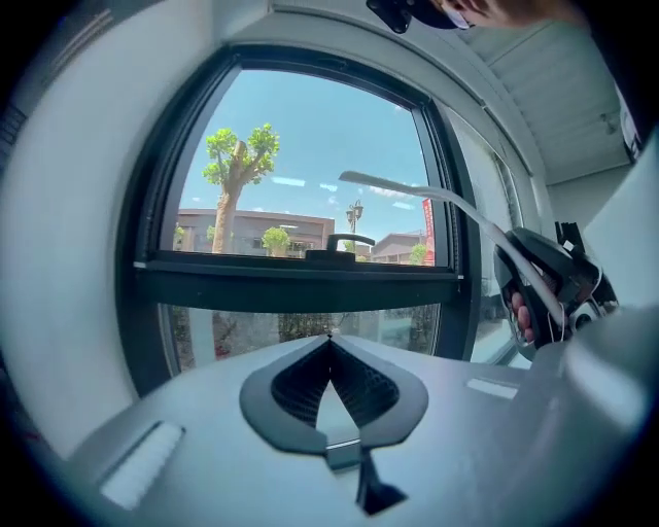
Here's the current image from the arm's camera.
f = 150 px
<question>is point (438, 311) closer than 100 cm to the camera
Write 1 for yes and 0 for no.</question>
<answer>1</answer>
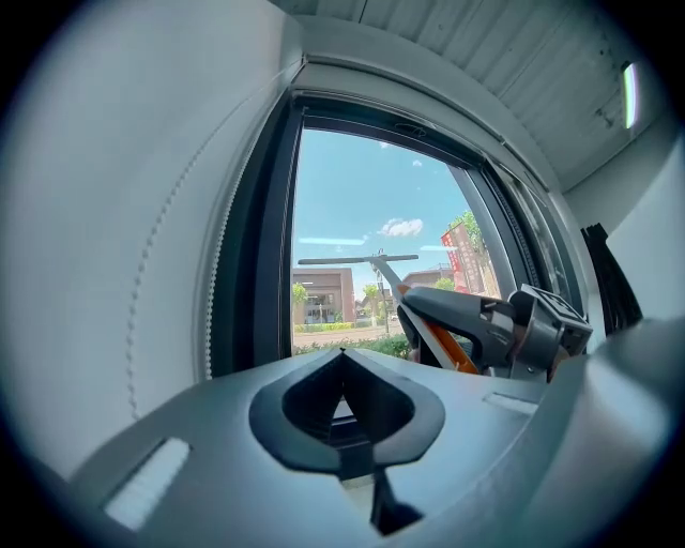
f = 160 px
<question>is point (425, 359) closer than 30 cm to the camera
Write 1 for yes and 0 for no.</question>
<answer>1</answer>
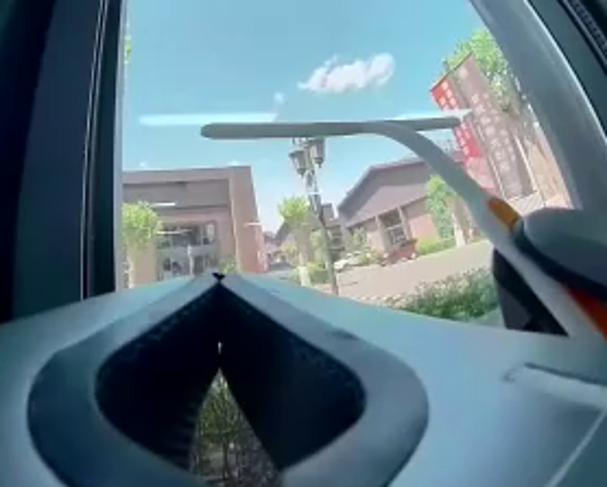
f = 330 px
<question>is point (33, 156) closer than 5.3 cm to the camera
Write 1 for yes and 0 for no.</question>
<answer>0</answer>
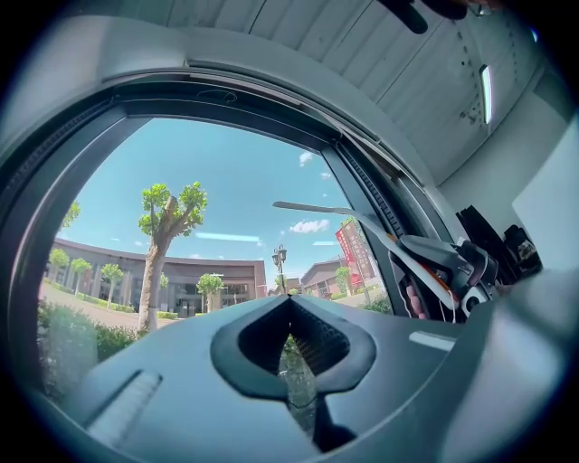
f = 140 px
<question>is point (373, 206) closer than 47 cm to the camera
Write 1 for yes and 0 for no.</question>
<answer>1</answer>
